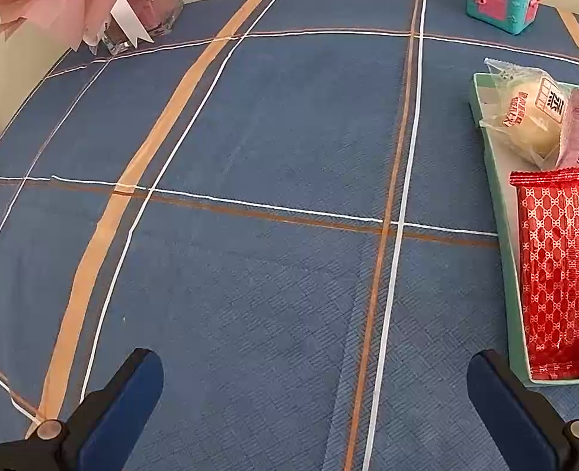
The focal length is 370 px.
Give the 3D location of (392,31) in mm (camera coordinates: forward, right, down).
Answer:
(327, 104, -214)

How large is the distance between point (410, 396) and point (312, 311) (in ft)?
0.248

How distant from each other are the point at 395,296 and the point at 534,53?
30.0 cm

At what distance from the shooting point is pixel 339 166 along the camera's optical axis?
0.848 feet

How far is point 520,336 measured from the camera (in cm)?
15.2

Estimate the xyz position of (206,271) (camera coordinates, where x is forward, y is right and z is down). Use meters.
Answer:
(0.240, -0.056, 0.024)

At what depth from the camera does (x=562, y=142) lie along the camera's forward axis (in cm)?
16.9

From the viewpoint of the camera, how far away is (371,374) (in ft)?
0.608

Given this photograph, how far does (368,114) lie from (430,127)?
0.168 feet

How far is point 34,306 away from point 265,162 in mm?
240

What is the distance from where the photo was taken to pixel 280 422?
0.601ft

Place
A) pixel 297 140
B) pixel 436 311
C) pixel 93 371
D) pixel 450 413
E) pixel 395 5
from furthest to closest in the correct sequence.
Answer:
pixel 395 5 > pixel 297 140 > pixel 93 371 > pixel 436 311 > pixel 450 413

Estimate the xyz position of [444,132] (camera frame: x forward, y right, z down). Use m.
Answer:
(0.253, 0.118, -0.080)

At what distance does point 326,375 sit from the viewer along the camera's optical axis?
0.626 ft

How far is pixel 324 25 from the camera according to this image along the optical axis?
0.358 m

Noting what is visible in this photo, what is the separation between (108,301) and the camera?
0.811 feet

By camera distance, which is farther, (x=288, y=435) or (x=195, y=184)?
(x=195, y=184)

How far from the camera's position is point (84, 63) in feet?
1.590

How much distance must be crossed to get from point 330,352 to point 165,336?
0.108m

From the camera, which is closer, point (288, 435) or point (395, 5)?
point (288, 435)

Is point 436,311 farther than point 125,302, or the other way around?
point 125,302

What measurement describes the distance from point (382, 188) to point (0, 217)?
431mm

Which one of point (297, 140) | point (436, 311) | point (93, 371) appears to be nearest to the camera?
point (436, 311)
